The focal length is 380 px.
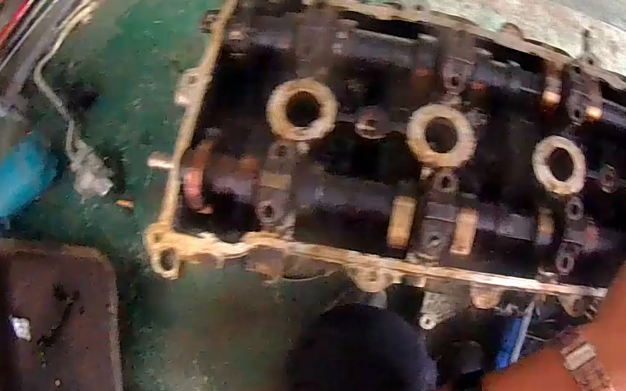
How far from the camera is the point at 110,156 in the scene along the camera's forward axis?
75.1 centimetres

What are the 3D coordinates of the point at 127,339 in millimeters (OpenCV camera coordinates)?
(-415, 302, 703)

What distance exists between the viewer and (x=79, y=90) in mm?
752

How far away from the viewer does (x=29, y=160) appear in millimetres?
704

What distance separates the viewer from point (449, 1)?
83.5 centimetres

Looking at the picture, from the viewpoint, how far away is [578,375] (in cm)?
15.5

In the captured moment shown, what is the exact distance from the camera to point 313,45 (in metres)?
0.216

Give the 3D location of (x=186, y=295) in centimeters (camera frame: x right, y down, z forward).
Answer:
(-25.4, 19.3, 69.4)

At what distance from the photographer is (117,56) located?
0.798m

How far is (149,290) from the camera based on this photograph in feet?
2.302

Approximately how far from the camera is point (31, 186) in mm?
682

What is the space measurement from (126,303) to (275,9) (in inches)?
27.46

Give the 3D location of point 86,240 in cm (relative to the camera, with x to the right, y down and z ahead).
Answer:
(-49.4, 9.0, 70.2)
